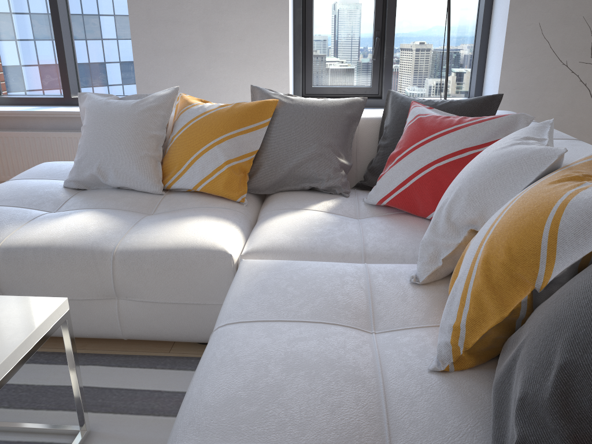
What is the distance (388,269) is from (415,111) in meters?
0.84

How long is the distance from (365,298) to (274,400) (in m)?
0.47

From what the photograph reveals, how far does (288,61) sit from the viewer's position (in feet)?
10.5

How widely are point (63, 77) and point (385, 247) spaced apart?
9.89 feet

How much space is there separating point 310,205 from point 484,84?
205 cm

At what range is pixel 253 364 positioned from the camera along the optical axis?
3.54 feet

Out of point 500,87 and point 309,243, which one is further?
point 500,87

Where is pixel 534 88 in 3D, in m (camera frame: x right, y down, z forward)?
(1.47, -0.82, 3.16)

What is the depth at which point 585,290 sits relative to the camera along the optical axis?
2.55 feet

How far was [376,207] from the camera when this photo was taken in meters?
2.08

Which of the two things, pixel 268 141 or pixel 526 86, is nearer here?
pixel 268 141

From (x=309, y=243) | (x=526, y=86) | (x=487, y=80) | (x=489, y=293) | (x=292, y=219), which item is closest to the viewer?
(x=489, y=293)

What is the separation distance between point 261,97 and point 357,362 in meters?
1.54

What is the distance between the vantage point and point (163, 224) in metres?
1.88

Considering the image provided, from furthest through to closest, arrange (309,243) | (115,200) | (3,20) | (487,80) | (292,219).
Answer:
(3,20)
(487,80)
(115,200)
(292,219)
(309,243)

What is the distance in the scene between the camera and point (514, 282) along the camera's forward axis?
100cm

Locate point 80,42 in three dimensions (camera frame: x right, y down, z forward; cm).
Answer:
(-156, -130, 371)

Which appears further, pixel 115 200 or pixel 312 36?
pixel 312 36

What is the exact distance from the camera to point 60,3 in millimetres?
3556

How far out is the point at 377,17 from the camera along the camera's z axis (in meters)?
3.47

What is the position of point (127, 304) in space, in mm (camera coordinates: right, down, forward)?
(-578, 285, 1759)

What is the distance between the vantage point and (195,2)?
3.13m

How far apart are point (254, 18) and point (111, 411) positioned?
2.44m
